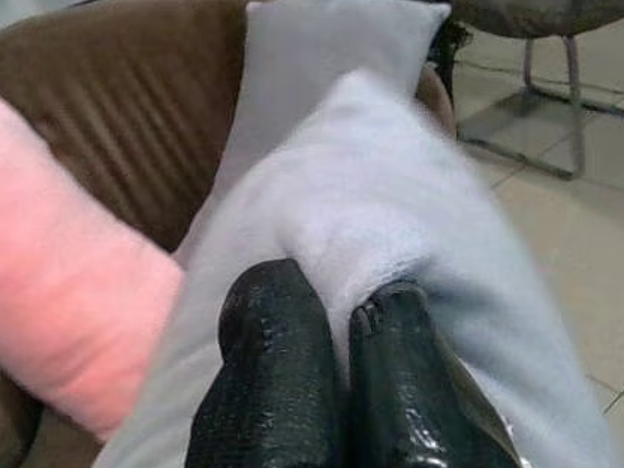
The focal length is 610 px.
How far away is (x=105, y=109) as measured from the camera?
86.3cm

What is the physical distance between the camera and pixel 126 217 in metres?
0.876

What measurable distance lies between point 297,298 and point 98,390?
59.8 cm

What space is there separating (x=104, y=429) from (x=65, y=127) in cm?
43.2

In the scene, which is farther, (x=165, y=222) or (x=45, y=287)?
(x=165, y=222)

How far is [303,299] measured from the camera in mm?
75

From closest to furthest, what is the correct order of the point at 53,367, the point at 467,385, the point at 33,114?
the point at 467,385 → the point at 53,367 → the point at 33,114

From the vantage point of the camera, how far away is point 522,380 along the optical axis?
0.108 m

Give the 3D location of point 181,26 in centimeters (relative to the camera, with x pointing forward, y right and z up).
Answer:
(90.6, -19.3, 30.8)

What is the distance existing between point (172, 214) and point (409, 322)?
867 mm

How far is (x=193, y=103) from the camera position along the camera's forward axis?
90.6cm

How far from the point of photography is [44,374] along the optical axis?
595 mm

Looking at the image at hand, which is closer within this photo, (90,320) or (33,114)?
(90,320)

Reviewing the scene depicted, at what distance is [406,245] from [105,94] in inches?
33.92

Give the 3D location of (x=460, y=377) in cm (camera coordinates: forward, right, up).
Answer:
(6.7, 1.6, -1.6)

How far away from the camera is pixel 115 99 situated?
870 mm

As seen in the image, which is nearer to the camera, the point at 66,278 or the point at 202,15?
the point at 66,278

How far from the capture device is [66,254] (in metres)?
0.651

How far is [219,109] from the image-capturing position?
91.6 centimetres

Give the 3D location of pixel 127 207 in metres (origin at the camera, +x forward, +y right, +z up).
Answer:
(0.876, -0.266, 0.039)

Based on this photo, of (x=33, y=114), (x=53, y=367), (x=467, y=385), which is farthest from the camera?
(x=33, y=114)

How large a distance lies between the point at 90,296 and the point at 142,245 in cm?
13.1
